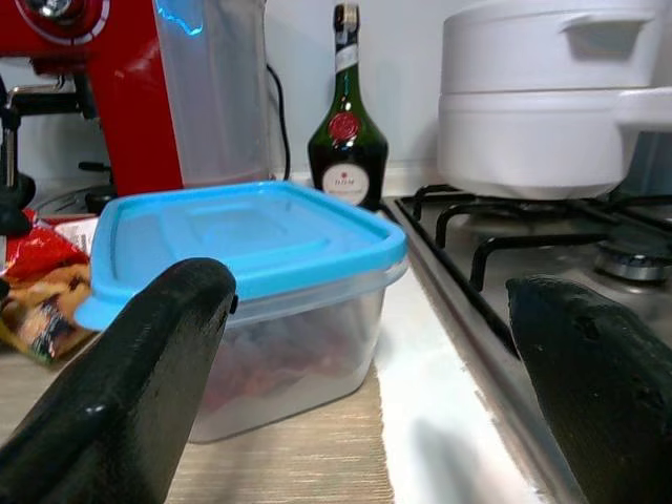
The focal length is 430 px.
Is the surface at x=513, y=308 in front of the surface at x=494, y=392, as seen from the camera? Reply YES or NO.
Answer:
YES
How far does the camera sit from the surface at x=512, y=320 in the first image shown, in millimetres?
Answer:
around 101 mm
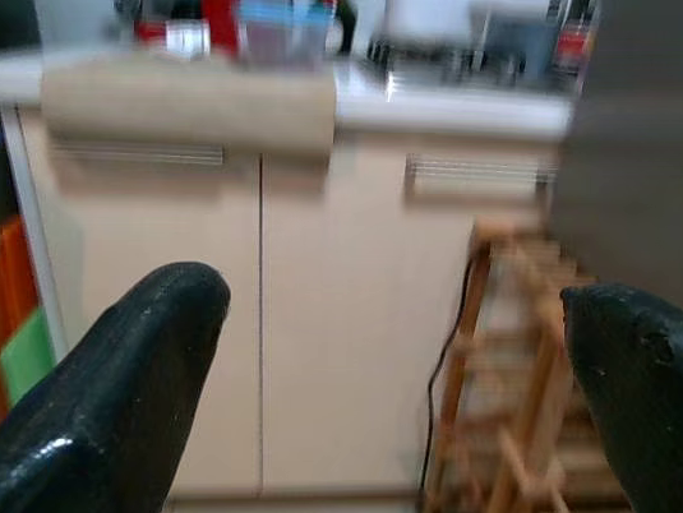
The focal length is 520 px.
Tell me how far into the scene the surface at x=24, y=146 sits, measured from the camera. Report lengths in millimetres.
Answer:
around 626 mm
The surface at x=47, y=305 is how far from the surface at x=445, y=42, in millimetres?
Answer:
around 763 mm
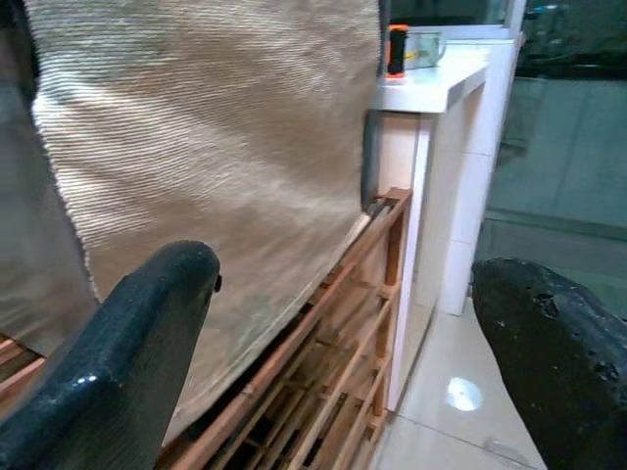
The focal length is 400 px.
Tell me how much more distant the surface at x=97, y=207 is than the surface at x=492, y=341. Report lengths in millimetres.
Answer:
around 83 mm
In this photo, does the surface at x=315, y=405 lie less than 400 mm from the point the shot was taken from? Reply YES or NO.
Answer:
NO
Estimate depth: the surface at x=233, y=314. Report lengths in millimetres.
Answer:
around 279 mm
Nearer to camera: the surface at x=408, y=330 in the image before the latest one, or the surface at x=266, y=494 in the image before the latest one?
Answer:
the surface at x=408, y=330 in the image before the latest one
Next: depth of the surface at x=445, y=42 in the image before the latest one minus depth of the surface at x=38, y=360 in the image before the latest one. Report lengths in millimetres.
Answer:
around 175 mm
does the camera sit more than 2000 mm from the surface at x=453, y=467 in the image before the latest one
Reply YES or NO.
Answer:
NO
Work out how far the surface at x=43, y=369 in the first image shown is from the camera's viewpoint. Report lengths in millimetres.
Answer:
around 222 mm
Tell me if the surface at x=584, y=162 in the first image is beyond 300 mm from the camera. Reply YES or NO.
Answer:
YES
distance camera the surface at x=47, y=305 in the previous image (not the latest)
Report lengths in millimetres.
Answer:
around 720 mm
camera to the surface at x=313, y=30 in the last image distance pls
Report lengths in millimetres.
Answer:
around 296 mm
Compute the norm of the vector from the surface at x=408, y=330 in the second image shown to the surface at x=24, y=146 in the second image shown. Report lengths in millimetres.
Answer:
around 565 mm
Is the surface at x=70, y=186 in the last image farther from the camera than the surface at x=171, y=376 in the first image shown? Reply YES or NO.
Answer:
YES
